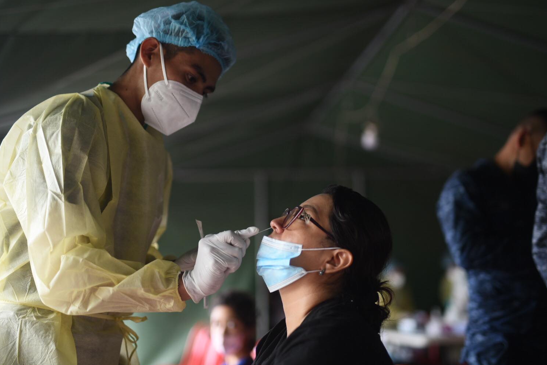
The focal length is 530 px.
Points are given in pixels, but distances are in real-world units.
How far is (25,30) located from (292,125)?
4.93 m

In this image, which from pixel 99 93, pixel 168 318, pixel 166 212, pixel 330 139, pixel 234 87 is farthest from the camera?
pixel 330 139

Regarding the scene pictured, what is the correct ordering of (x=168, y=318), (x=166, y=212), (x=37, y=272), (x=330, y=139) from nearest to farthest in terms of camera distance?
(x=37, y=272) < (x=166, y=212) < (x=168, y=318) < (x=330, y=139)

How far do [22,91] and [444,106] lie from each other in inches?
172

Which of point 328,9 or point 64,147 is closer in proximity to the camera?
point 64,147

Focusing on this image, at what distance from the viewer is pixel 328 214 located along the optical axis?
5.36 feet

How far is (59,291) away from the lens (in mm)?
1252

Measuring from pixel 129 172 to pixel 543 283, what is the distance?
183 cm

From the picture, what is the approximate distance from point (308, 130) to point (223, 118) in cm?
247

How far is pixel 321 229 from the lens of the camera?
161 centimetres

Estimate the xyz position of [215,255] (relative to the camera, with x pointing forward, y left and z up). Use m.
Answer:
(1.37, 0.15, -0.19)

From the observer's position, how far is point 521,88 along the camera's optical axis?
15.7 feet

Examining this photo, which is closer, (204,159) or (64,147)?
(64,147)

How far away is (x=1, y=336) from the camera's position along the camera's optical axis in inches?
51.9

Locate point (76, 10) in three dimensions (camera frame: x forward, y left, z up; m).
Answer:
(2.36, 0.87, 0.76)

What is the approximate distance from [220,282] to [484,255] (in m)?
1.41

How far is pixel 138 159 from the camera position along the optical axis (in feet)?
5.32

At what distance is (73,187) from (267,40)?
2.41 m

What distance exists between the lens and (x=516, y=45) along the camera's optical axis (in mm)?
4005

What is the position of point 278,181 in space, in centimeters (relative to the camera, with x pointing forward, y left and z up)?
(752, -7, 2)

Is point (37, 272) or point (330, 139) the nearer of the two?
point (37, 272)

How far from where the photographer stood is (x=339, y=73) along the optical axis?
5.26 m

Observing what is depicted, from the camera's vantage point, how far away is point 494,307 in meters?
2.31
